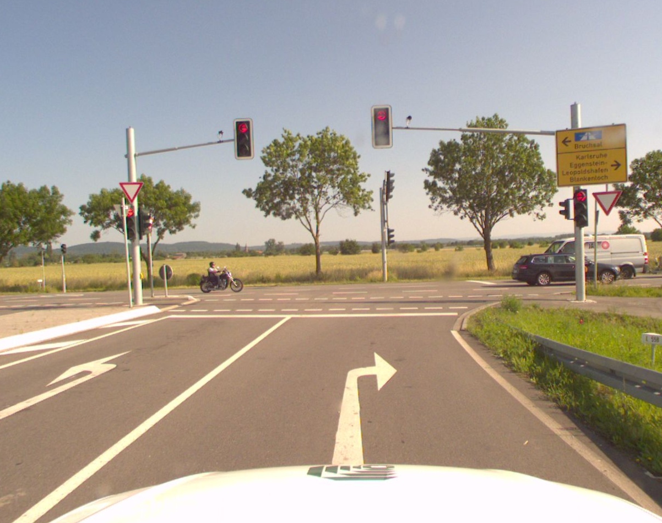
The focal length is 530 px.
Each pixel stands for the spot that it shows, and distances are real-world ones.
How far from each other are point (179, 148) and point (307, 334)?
417 inches

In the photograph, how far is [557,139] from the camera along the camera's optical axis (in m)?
16.4

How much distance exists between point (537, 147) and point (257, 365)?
39.4 metres

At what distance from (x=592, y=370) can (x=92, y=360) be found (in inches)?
274

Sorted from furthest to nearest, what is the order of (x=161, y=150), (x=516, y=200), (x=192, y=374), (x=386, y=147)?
(x=516, y=200), (x=161, y=150), (x=386, y=147), (x=192, y=374)

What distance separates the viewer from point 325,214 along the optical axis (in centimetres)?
4416

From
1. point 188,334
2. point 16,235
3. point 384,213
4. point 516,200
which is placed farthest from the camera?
point 16,235

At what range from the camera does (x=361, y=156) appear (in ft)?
143

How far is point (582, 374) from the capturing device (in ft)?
20.0

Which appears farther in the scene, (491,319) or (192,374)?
(491,319)

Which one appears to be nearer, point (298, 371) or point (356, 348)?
point (298, 371)

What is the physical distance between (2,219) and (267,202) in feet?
77.0

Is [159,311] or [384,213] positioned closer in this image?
[159,311]

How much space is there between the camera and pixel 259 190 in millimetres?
42737

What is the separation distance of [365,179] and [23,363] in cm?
3751

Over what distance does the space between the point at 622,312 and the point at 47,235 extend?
45.5m

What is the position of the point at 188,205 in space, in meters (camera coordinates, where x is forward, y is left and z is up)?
(47.71, 12.59, 4.95)

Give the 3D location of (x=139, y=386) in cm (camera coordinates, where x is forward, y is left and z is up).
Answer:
(650, 231, -149)

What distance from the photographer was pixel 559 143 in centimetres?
1588

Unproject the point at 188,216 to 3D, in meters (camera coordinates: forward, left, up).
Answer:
(46.59, 12.30, 3.83)

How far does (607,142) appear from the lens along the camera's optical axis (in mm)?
15910

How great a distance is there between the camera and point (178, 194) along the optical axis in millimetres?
45712

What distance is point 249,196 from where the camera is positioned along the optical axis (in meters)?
42.2
